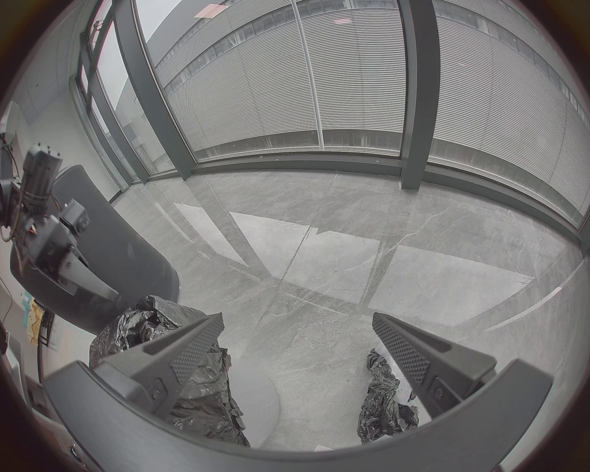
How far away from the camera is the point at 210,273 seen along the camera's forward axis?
0.440 m

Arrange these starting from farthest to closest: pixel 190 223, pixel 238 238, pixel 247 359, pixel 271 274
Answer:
pixel 190 223
pixel 238 238
pixel 271 274
pixel 247 359

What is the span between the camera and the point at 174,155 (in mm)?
971

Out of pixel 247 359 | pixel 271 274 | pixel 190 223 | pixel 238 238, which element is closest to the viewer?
pixel 247 359

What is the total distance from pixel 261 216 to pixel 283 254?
194 mm

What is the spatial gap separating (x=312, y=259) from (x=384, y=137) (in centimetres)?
57.3

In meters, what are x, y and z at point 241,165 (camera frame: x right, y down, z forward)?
(-0.306, -0.417, 0.866)

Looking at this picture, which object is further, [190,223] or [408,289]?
[190,223]

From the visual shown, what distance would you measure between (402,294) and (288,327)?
9.89 inches

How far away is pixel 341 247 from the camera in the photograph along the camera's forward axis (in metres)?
0.401

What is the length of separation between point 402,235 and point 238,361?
499mm

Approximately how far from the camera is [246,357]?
10.82 inches

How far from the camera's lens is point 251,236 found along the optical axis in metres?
0.503

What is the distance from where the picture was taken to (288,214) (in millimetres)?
531

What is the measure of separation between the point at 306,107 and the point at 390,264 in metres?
0.678

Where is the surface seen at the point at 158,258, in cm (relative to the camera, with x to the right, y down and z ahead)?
(-39.1, 6.3, 37.4)

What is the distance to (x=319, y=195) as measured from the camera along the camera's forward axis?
1.841 ft

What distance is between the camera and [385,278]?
0.319 meters

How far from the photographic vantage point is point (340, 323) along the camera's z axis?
0.285 meters

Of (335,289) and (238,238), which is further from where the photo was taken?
(238,238)

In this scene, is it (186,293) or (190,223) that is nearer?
(186,293)

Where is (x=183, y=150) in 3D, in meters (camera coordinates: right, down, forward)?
(-0.872, -0.684, 1.011)

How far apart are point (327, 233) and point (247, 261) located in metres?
0.240
